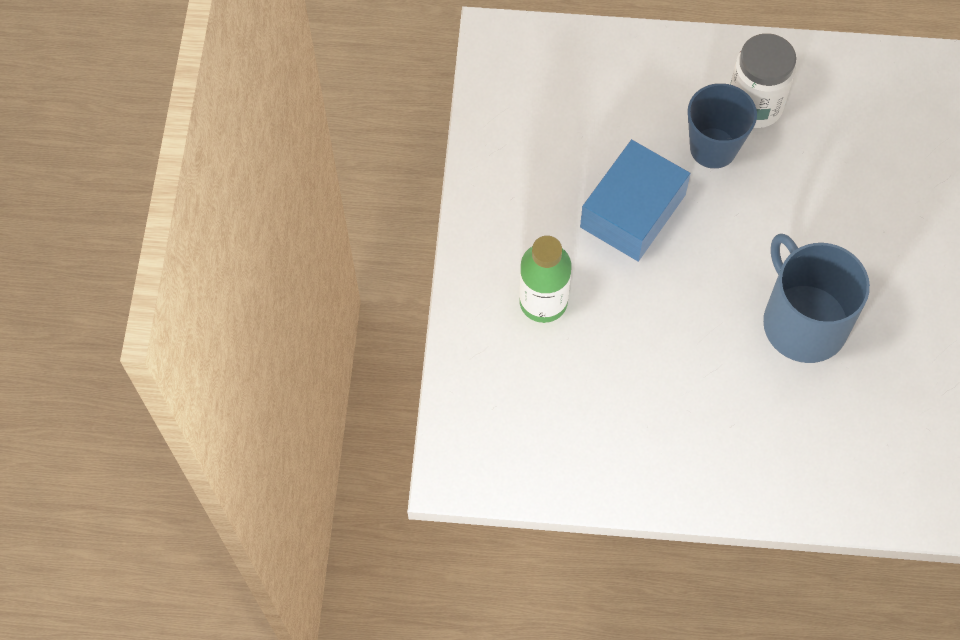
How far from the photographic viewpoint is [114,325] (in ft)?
8.769

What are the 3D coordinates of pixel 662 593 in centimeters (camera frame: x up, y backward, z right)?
(-42.8, -248.1, 28.6)

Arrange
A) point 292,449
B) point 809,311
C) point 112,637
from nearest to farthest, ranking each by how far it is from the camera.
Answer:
point 809,311 → point 292,449 → point 112,637

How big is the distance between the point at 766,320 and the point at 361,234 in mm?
1190

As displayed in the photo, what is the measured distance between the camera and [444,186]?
5.772ft

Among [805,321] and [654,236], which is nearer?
[805,321]

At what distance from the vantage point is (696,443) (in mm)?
1636

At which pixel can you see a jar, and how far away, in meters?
(766, 75), 1.694 meters

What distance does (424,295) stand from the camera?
2.691 meters

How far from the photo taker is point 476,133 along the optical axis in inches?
70.32

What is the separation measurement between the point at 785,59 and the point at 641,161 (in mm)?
188

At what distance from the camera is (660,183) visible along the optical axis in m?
1.700

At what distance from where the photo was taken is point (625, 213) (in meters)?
1.686

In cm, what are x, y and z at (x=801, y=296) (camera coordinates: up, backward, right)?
(2.5, -169.7, 34.4)

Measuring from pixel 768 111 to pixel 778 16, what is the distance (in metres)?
1.231

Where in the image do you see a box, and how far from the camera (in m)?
(634, 200), 1.692 m

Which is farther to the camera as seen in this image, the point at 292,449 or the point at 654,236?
the point at 292,449

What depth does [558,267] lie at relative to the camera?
1.601 m

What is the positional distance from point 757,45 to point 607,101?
0.186 m
